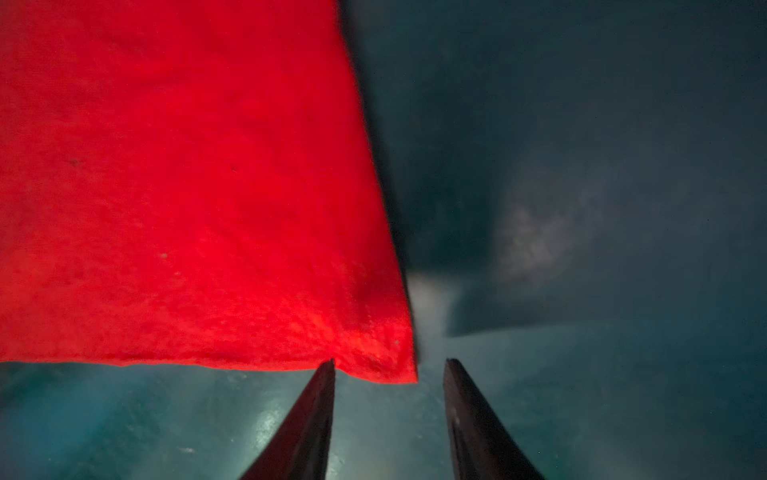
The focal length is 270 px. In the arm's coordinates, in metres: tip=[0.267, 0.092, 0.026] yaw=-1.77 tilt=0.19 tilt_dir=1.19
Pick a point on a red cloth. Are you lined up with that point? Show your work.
Red cloth: at (195, 241)
Where the gripper would land: (389, 342)
Error right in the image ≈ -0.078 m
Error up in the image ≈ 0.036 m
Image right, in the arm's axes = (cos(yaw), sin(yaw)) = (cos(-1.77), sin(-1.77)) = (-0.198, -0.980)
Image up, in the arm's axes = (-sin(yaw), cos(yaw)) = (0.980, -0.198)
Move = error right × image right + error up × image up = -0.078 × (-0.198, -0.980) + 0.036 × (0.980, -0.198) = (0.051, 0.069) m
New position = tip + move = (0.267, 0.092) + (0.051, 0.069) = (0.318, 0.161) m
Length of the move = √(0.051² + 0.069²) = 0.086 m
Lined up (within 0.02 m)? 0.086 ≥ 0.02, so no
